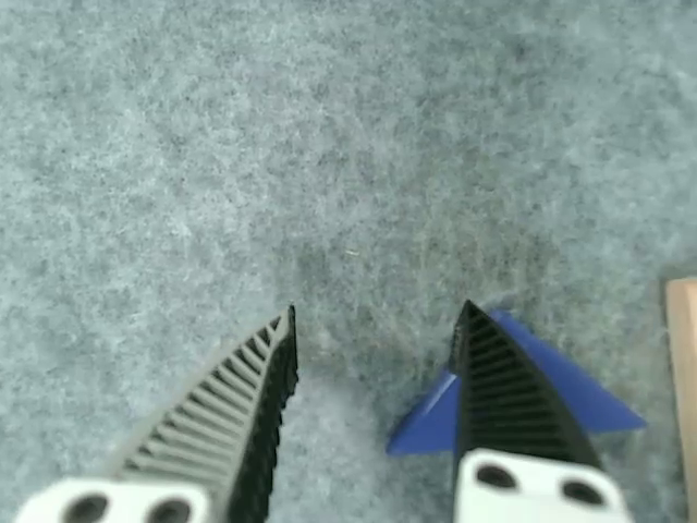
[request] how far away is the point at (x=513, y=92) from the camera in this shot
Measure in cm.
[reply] About 13.9cm.
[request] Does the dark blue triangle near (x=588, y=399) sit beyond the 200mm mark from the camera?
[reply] No.
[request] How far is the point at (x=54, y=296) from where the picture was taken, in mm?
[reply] It's roughly 135mm from the lens.
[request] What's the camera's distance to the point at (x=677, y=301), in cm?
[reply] I'd estimate 13.8cm.
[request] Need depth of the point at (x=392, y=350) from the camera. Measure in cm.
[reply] Around 13.7cm.
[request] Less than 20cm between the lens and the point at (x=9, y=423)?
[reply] Yes.
